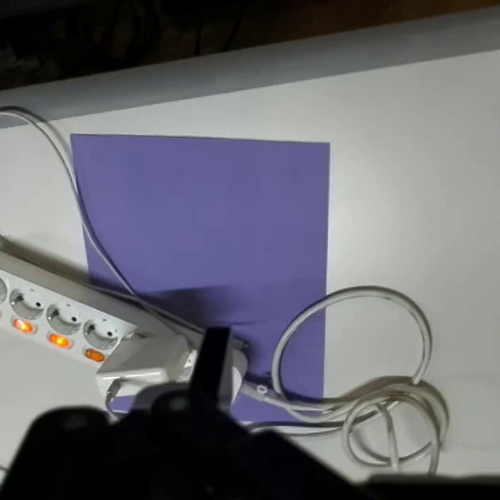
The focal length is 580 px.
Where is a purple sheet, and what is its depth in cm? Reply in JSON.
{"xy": [207, 206], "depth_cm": 58.3}
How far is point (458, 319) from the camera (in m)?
0.594
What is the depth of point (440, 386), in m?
0.628
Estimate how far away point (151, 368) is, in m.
0.535
